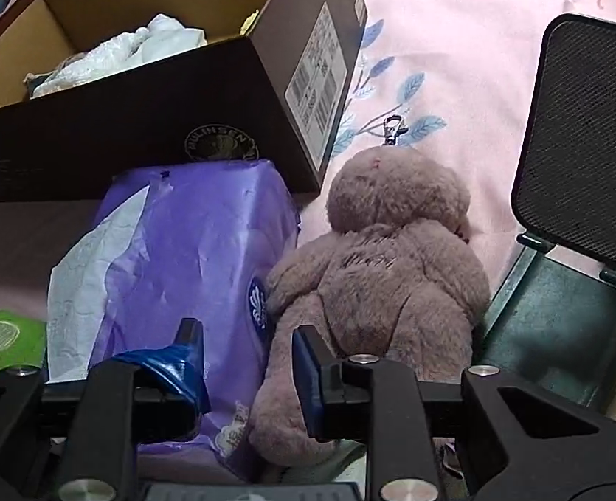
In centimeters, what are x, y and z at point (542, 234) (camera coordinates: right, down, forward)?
(9.1, -0.5, 20.0)

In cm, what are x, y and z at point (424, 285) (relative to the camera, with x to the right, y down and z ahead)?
(4.7, 1.5, 22.0)

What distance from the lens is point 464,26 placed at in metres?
0.371

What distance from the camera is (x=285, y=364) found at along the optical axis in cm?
22.0

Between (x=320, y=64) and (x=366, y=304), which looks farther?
(x=320, y=64)

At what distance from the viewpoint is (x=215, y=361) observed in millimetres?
208

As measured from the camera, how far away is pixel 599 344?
0.698 ft

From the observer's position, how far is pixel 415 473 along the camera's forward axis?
0.064 m

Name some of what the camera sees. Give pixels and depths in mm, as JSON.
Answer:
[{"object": "pink-brown plush bear", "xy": [386, 265], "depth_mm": 225}, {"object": "purple tissue pack", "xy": [195, 251], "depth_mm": 236}]

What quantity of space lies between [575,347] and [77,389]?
20.3cm

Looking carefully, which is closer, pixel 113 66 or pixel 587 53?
pixel 587 53

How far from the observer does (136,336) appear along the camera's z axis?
0.693 ft

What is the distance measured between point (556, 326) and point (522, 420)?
162 mm

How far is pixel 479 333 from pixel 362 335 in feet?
0.189

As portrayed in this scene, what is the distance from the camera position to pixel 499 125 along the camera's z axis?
0.303 m

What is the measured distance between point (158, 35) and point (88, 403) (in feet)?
1.329

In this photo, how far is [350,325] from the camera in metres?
0.218

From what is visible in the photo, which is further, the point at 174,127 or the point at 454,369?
the point at 174,127
